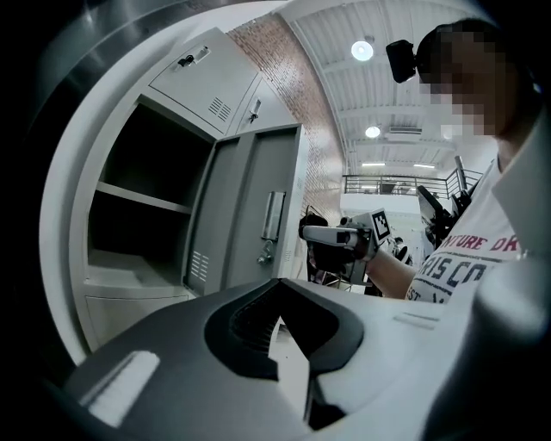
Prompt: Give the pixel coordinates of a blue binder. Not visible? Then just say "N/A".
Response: N/A

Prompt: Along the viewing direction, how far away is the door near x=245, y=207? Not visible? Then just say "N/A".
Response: 253 mm

